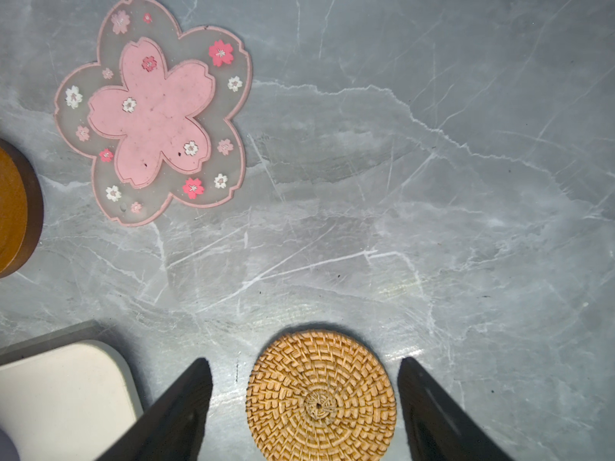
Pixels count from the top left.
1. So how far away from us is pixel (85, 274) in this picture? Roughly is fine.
roughly 0.20 m
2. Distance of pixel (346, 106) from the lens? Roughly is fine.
roughly 0.18 m
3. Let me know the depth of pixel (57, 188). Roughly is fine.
roughly 0.20 m
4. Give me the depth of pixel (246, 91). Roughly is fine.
roughly 0.18 m
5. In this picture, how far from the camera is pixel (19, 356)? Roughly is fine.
roughly 0.21 m
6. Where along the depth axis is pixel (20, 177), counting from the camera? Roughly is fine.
roughly 0.19 m
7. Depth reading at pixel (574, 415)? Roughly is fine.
roughly 0.18 m
